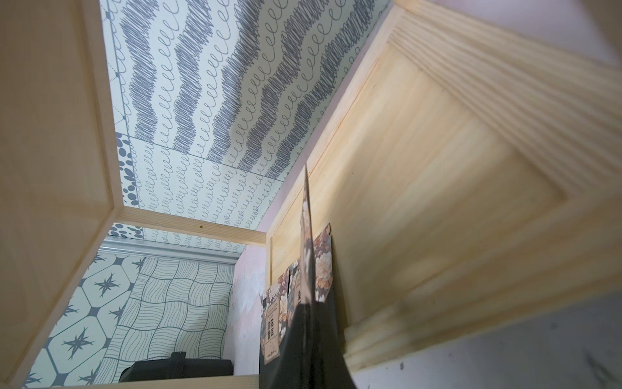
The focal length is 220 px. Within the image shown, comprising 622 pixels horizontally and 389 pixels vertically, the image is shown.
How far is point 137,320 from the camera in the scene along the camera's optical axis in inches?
21.36

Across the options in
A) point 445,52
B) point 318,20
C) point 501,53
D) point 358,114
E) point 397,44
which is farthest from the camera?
point 318,20

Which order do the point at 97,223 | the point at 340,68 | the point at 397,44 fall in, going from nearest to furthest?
the point at 397,44
the point at 97,223
the point at 340,68

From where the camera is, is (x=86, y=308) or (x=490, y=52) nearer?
(x=490, y=52)

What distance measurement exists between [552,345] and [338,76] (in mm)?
307

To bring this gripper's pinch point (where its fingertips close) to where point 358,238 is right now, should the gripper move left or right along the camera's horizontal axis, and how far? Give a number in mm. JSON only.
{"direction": "right", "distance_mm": 31}

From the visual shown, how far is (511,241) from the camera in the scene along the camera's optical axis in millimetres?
70

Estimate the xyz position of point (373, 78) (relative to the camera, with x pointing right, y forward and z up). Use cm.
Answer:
(4.9, 16.3, 7.8)

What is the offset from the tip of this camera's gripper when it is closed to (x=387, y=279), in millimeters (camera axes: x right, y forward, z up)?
(39, 12, 9)

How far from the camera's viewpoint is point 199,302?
0.624m

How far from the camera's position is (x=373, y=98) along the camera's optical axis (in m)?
0.157

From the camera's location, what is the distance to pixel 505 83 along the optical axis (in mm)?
81

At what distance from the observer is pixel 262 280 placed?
0.377 metres

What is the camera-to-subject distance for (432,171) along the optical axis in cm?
9.8

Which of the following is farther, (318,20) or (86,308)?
(86,308)

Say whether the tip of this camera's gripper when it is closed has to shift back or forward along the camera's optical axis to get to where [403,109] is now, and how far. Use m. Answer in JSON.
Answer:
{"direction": "forward", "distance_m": 0.030}

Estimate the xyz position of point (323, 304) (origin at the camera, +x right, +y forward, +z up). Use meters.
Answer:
(0.006, 0.090, -0.044)

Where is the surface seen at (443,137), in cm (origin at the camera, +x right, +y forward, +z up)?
(6.1, 9.8, 2.2)

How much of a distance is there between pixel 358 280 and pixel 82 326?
699 mm

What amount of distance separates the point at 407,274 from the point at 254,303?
360 mm

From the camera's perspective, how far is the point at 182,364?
1.253 feet

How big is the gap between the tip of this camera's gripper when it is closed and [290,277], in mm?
136

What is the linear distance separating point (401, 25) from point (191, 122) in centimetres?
31.7

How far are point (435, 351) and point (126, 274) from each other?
743mm

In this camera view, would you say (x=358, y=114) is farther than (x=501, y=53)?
Yes

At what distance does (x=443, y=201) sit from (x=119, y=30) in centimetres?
36.4

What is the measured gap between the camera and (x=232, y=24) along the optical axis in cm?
25.2
